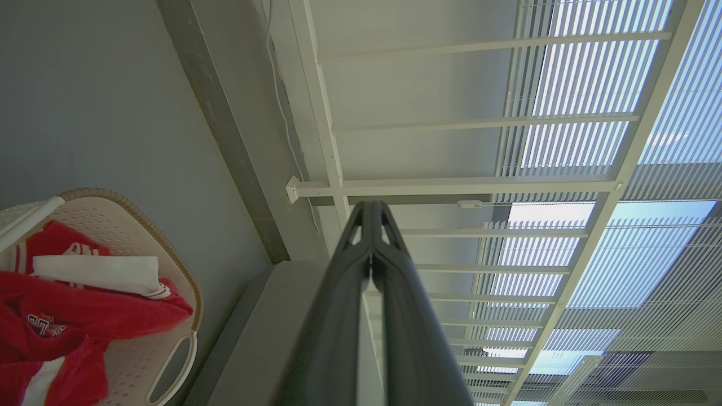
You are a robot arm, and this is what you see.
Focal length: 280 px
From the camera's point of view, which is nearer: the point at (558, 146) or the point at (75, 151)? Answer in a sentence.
Comparing how far the point at (558, 146) and the point at (75, 151) are from the camera, the nearer is the point at (75, 151).
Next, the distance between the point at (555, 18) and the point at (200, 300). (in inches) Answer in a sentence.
The estimated distance from the point at (200, 300) to the point at (555, 18) is 39.1 in.
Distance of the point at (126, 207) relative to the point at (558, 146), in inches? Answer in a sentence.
The distance from the point at (558, 146) to the point at (126, 207) is 41.0 in.
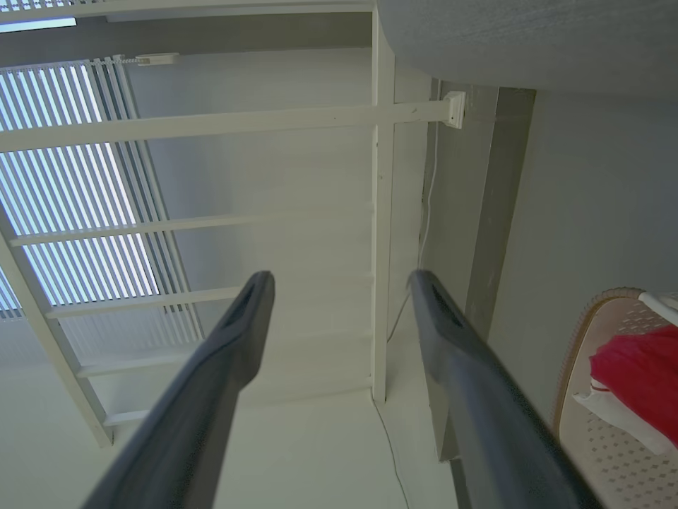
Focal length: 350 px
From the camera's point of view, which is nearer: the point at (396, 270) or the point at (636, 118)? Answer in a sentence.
Comparing how far the point at (396, 270) and the point at (636, 118) are from the camera, the nearer is the point at (636, 118).
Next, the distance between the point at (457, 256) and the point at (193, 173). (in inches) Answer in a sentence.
The estimated distance from the point at (193, 173) to the point at (457, 256) is 28.7 in.
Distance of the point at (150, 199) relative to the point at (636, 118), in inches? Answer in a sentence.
The distance from the point at (636, 118) to the point at (150, 199) is 36.5 in.
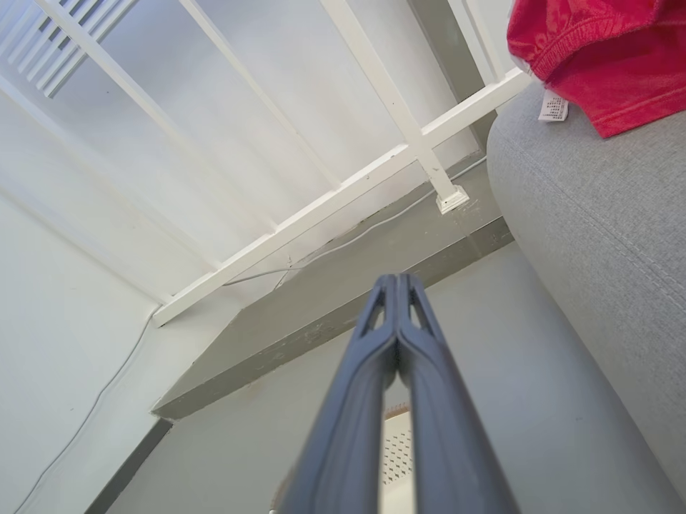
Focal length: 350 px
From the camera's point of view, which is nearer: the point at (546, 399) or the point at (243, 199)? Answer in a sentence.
Comparing how far the point at (546, 399) and the point at (243, 199) are from the camera, the nearer is the point at (546, 399).
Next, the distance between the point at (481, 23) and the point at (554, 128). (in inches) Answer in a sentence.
The estimated distance from the point at (554, 128) to the point at (481, 23) is 16.4 in.
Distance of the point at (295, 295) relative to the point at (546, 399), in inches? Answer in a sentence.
The distance from the point at (546, 399) to the point at (295, 295) is 26.9 in.
